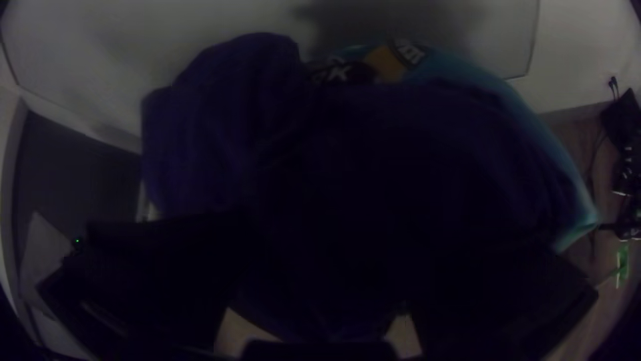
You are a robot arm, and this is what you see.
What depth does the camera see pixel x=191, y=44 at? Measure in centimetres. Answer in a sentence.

The depth of pixel x=191, y=44 is 47.0cm.

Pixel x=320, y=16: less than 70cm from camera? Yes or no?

Yes.

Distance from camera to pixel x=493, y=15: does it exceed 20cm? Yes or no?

Yes.

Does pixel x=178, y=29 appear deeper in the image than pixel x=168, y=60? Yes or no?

No.

